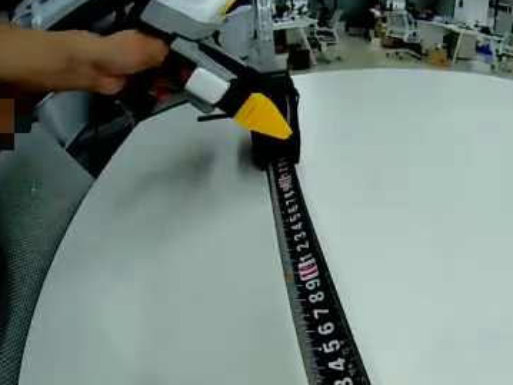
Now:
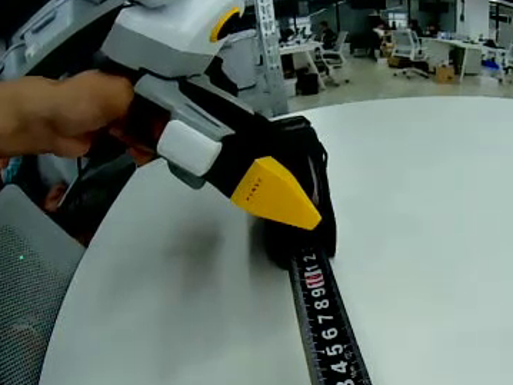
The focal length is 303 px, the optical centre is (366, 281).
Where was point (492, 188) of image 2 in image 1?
[433, 131]
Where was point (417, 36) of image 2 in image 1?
[413, 18]
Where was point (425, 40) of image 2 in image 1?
[420, 23]
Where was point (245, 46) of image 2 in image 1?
[240, 20]
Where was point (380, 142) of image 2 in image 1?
[349, 99]
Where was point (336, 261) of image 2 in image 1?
[299, 168]
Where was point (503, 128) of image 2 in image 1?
[462, 94]
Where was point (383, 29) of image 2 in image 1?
[380, 10]
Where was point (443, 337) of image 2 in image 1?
[369, 209]
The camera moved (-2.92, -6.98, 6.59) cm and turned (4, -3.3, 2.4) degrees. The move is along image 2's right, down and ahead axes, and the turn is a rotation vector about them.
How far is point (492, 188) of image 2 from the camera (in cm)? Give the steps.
In image 1: (433, 131)
Lens distortion: too large to triangulate
Depth by eye: about 26.2 cm
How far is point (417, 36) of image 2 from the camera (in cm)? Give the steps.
In image 1: (413, 18)
Lens distortion: too large to triangulate
Depth by eye: about 373.5 cm
